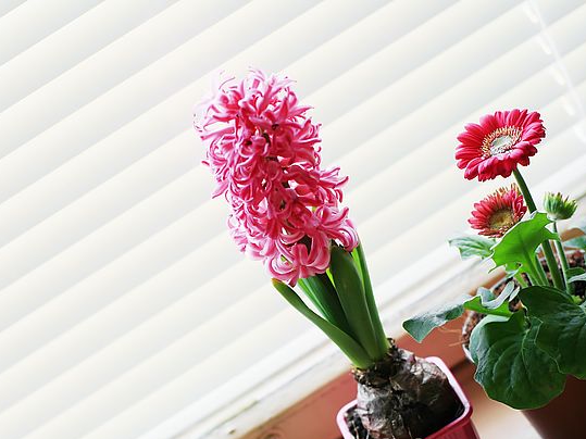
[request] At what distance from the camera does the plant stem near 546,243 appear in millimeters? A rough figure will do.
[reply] Approx. 912 millimetres.
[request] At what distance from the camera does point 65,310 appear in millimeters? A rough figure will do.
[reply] Approx. 1034 millimetres.
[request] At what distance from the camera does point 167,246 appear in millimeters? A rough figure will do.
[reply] Approx. 1036 millimetres.
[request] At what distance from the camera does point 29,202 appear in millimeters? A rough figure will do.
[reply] Approx. 1003 millimetres.
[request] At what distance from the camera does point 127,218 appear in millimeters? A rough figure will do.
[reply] Approx. 1025 millimetres.
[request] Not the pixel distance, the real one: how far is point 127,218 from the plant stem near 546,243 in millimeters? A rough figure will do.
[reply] Approx. 290 millimetres.
